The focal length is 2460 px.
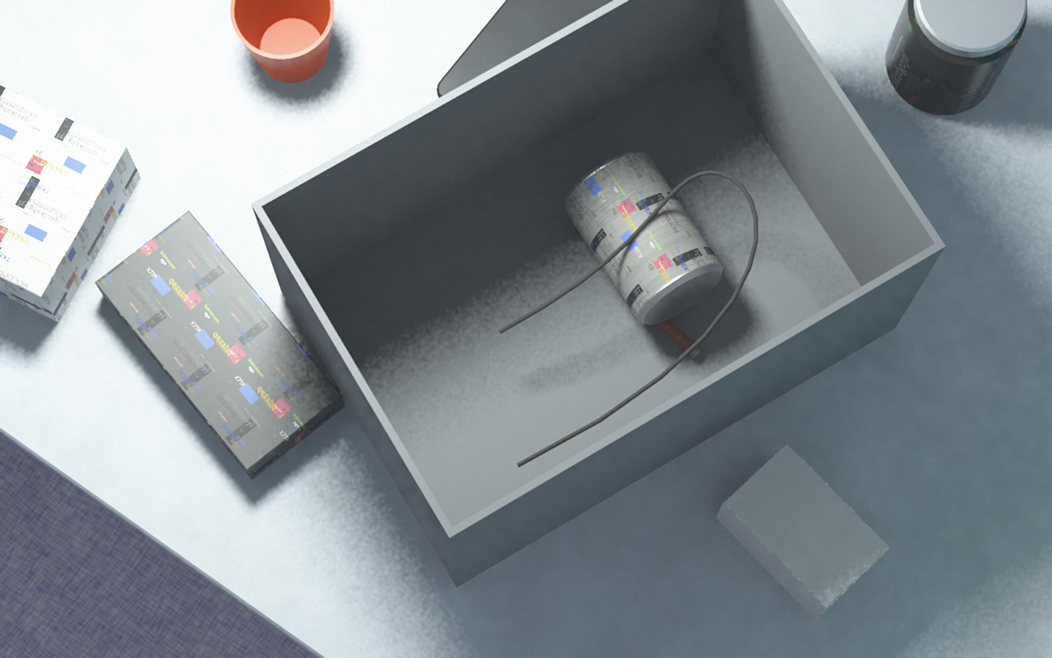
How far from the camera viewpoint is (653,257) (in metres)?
1.767

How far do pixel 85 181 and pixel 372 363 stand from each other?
249mm

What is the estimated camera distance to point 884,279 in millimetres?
1621

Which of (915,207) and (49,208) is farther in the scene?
(49,208)

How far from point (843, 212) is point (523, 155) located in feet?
0.815

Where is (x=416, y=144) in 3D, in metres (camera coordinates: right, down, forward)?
(-0.075, -0.127, 1.694)

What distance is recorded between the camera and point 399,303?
183.9 cm

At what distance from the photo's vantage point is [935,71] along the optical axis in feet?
5.892

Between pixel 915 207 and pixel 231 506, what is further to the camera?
pixel 231 506

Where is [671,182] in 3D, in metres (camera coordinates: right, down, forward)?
(0.110, -0.111, 1.864)

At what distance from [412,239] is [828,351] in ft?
1.068

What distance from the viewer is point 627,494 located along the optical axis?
1.808 m

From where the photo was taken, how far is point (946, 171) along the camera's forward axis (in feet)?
6.138

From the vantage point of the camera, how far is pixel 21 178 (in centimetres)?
178.6

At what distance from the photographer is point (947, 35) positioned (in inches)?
69.07

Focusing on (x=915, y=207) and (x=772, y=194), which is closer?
(x=915, y=207)

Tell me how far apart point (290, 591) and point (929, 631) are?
18.27 inches
